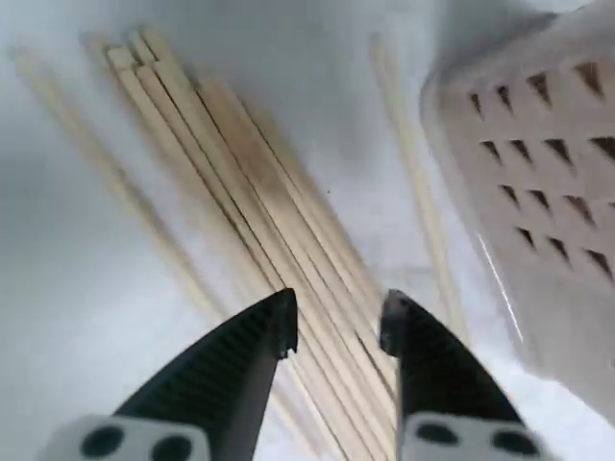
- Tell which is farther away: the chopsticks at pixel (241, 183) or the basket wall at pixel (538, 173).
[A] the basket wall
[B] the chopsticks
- [B]
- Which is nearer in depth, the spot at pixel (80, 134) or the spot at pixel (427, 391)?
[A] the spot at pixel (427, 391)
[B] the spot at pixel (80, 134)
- [A]
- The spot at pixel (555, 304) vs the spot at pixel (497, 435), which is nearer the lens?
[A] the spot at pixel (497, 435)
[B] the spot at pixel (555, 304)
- [A]
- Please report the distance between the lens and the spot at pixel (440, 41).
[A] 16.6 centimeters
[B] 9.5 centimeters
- [A]
